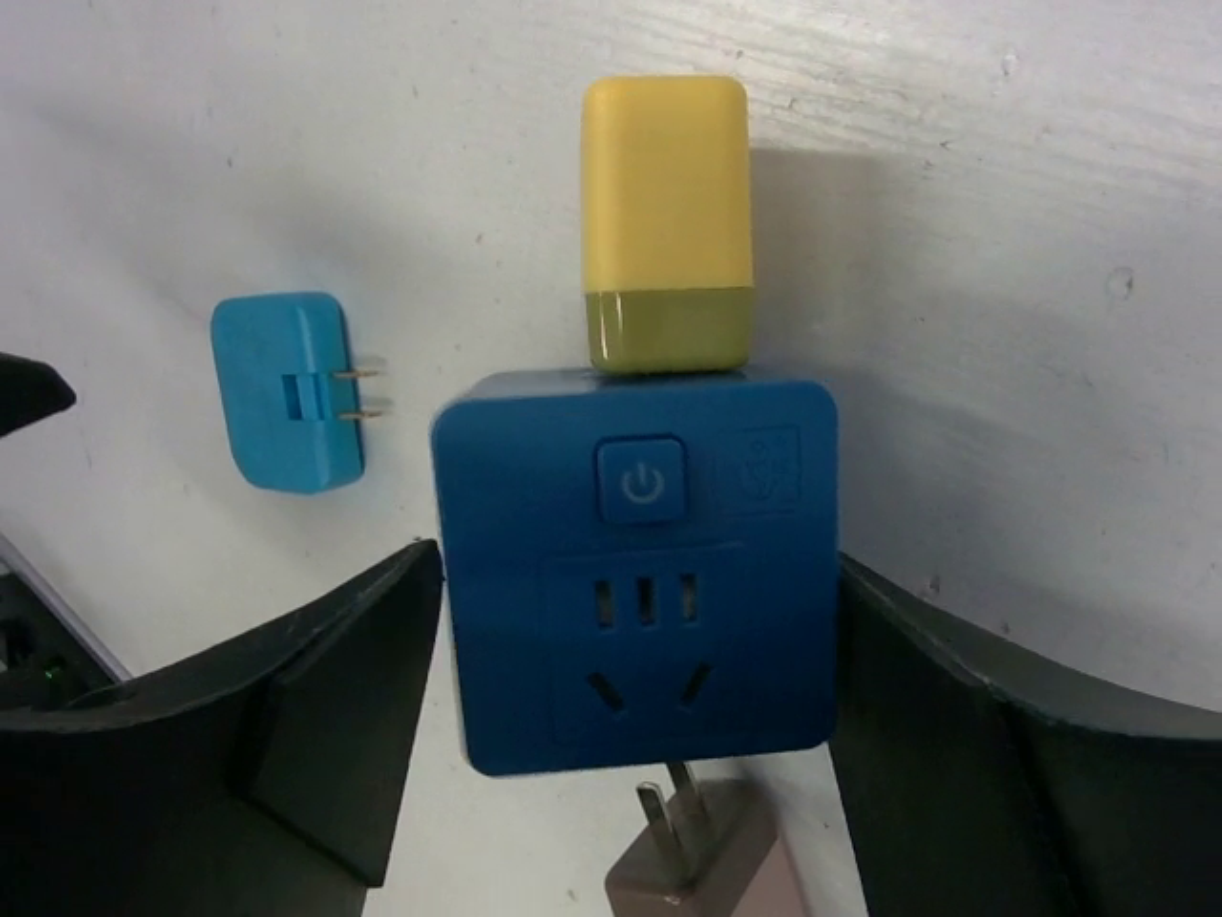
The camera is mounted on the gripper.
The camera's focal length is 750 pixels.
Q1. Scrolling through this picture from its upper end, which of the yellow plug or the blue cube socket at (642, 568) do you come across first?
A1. the yellow plug

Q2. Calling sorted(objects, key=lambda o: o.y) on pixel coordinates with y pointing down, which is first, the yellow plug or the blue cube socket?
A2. the yellow plug

